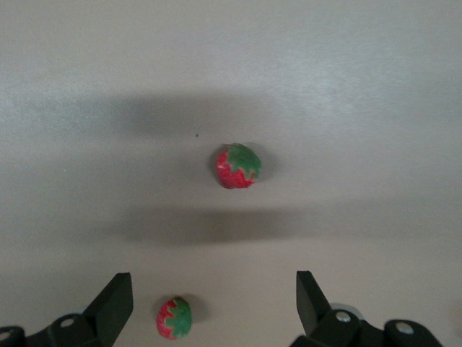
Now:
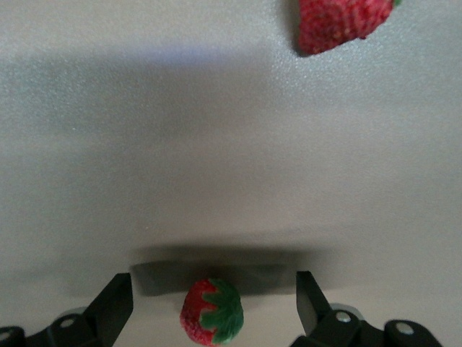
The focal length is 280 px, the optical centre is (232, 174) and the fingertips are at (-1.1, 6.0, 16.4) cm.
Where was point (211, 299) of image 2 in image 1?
[172, 311]
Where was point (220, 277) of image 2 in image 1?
[181, 299]
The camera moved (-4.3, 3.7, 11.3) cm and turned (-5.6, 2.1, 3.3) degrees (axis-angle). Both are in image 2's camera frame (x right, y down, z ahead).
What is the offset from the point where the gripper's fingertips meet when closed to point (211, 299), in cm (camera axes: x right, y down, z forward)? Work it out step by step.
Same point in image 1: (172, 311)
Lens distortion: small
With the camera's turn undone = (172, 311) rotated by (5.6, -2.1, -3.3) degrees = (171, 283)
Disparity in x = 171 - 211 = -40 px
Pixels from centre = 171 - 232 = -61 px
Depth = (focal length * move right - pixels from centre * move ahead) / disparity = (280 * (-4.3) - (-61) * 11.3) / (-40) = (-1204 - (-689.3)) / (-40) = -514.7 / (-40) = 12.9 cm
Right of the camera = (x - centre x) * depth / focal length = (211 - 232) * 12.9 / 280 = -1.0 cm
Down from the camera = (y - centre y) * depth / focal length = (299 - 174) * 12.9 / 280 = 5.8 cm
Offset = (right, down, depth) - fingertips = (-1.0, 5.8, 12.9) - (-1.1, 6.0, 16.4) = (0.1, -0.2, -3.5) cm
If I closed now, would that point be between the fingertips? maybe
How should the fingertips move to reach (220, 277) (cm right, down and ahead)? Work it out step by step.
Same point in image 1: (181, 299)
Lens distortion: small
With the camera's turn undone = (181, 299) rotated by (5.6, -2.1, -3.3) degrees = (179, 271)
Disparity in x = 179 - 220 = -41 px
Pixels from centre = 179 - 232 = -53 px
Depth = (focal length * move right - pixels from centre * move ahead) / disparity = (280 * (-4.3) - (-53) * 11.3) / (-41) = (-1204 - (-598.9)) / (-41) = -605.1 / (-41) = 14.8 cm
Right of the camera = (x - centre x) * depth / focal length = (220 - 232) * 14.8 / 280 = -0.6 cm
Down from the camera = (y - centre y) * depth / focal length = (277 - 174) * 14.8 / 280 = 5.4 cm
Offset = (right, down, depth) - fingertips = (-0.6, 5.4, 14.8) - (-1.1, 6.0, 16.4) = (0.5, -0.6, -1.6) cm
If I closed now, would that point be between the fingertips? yes
